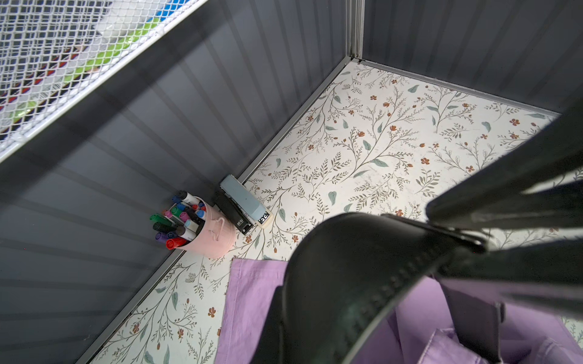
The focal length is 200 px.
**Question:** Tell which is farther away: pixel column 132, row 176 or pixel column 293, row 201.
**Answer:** Pixel column 293, row 201

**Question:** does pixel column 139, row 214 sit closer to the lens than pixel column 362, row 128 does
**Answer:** Yes

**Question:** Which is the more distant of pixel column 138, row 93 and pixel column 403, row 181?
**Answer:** Pixel column 403, row 181

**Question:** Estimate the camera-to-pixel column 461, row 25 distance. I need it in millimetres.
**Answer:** Approximately 467 mm

